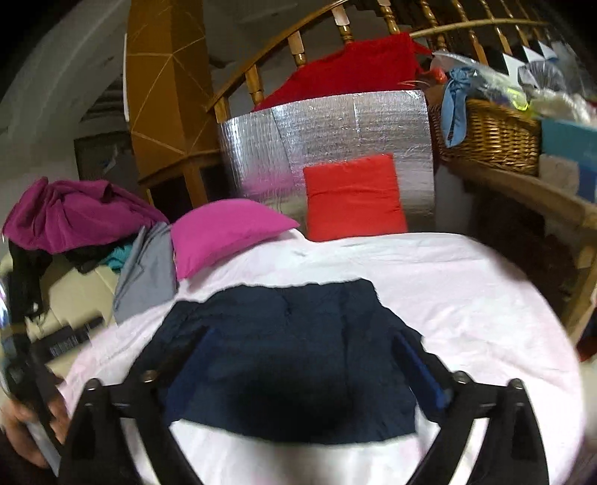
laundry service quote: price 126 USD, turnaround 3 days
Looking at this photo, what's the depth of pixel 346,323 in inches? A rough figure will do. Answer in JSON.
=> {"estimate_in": 14}
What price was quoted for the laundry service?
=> 126 USD
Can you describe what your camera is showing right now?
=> A dark navy garment is spread on a white-covered bed or couch, with cushions, piled clothes, a wicker basket and a wooden railing behind it, and my black gripper in the foreground.
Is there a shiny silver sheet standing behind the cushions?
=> Yes
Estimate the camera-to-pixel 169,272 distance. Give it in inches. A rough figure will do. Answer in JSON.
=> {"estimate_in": 28}
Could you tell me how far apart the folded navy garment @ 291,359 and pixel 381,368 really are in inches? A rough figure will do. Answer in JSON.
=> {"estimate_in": 5}
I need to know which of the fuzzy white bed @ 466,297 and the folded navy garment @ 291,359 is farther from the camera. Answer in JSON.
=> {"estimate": "fuzzy white bed"}
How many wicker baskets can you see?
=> One
